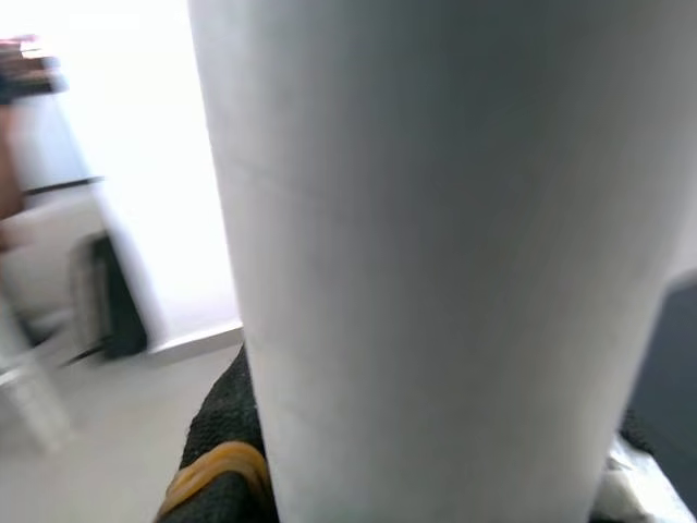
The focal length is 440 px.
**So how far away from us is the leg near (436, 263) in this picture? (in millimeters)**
41 millimeters

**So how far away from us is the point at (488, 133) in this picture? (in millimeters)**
37 millimeters

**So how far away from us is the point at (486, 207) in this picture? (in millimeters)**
39 millimeters

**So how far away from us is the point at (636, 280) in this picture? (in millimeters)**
47 millimeters

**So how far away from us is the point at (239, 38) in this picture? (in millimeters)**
36 millimeters

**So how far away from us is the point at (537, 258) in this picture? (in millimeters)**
41 millimeters

